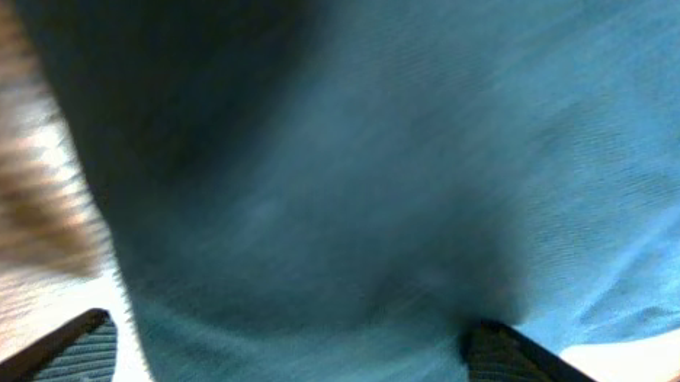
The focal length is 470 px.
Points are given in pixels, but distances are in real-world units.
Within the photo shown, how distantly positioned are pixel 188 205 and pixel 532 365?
6.7 centimetres

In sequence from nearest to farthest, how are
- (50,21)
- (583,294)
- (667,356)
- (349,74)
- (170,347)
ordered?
(50,21) < (349,74) < (170,347) < (583,294) < (667,356)

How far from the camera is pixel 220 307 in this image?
0.110 metres

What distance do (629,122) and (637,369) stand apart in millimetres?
215

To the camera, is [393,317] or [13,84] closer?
[13,84]

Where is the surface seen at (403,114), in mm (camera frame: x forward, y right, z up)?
(102, 13, 16)

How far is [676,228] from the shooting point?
18.2cm

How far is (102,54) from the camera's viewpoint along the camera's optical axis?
0.074 m

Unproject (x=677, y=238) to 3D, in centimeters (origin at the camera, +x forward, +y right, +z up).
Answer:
(18.7, 12.4, -1.7)

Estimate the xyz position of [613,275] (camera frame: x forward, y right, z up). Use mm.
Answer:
(180, 98, -30)

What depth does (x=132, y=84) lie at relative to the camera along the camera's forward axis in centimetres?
7.8

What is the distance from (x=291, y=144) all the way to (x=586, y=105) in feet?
0.258

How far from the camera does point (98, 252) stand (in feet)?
0.315

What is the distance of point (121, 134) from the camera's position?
8.3cm

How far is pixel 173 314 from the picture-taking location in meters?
0.110

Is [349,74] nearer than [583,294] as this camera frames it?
Yes

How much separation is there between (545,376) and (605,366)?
23.0cm

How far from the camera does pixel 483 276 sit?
0.139 m

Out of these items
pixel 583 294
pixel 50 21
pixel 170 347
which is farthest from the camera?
pixel 583 294

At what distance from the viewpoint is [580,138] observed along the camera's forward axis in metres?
0.128

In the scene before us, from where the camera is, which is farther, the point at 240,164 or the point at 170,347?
the point at 170,347

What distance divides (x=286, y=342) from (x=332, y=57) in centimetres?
7.4
